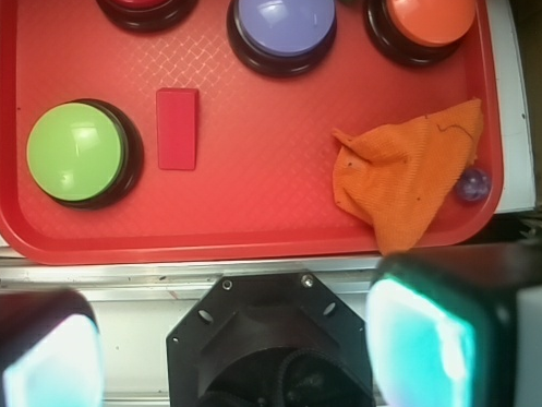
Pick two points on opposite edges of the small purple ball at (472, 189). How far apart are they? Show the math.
Actual size ≈ 2.9 cm
Endpoints: (466, 202), (482, 170)
Size in the image = √((482 − 466)² + (202 − 170)²) = 36 px
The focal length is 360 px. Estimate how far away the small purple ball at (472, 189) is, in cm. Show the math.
Depth = focal length × actual size ÷ size in the image = 360 × 2.9 ÷ 36 = 29.0 cm
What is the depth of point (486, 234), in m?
0.31
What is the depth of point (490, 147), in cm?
28.4
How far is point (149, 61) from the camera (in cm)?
29.5
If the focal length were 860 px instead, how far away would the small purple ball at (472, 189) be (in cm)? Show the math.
Depth = focal length × actual size ÷ size in the image = 860 × 2.9 ÷ 36 = 69.3 cm
